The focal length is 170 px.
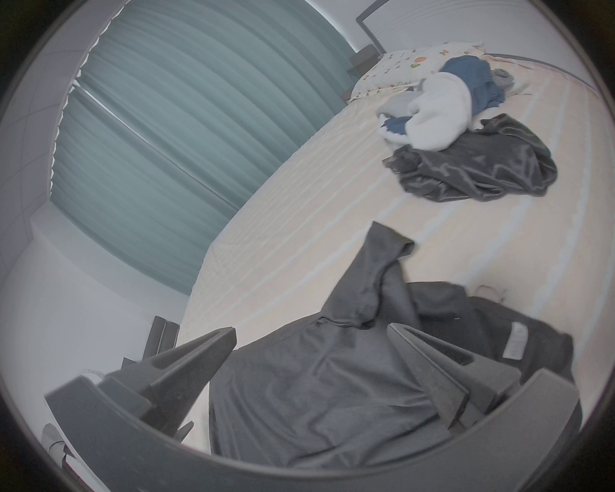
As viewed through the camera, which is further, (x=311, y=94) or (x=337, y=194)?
(x=311, y=94)

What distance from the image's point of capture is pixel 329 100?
1.060 m

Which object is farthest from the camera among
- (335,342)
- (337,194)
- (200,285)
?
(200,285)

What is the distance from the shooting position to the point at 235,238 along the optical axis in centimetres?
80.4

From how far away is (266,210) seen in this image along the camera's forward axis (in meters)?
0.685

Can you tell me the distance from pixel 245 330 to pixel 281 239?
244 mm

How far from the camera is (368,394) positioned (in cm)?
12.4

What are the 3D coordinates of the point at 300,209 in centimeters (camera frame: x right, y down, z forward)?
(-1.8, -10.5, 46.7)

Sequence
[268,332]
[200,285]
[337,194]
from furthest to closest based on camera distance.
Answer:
[200,285]
[337,194]
[268,332]

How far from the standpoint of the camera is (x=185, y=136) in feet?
3.263

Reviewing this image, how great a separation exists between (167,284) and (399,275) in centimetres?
274.1

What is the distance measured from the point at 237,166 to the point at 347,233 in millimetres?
1337

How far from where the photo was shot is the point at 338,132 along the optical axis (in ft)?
2.078

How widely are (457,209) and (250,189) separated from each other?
1.498m

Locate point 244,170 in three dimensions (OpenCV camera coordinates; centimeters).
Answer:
(-53.2, -64.1, 129.3)

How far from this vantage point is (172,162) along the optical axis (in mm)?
1082

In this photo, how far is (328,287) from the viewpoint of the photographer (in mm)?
254

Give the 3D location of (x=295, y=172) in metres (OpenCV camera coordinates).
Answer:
(-0.053, -0.334, 0.716)

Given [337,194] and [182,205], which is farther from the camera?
[182,205]

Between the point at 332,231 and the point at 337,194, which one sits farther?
the point at 337,194

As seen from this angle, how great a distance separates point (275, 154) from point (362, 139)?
1.020 metres

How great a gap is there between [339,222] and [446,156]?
213mm

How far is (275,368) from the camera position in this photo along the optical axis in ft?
0.725
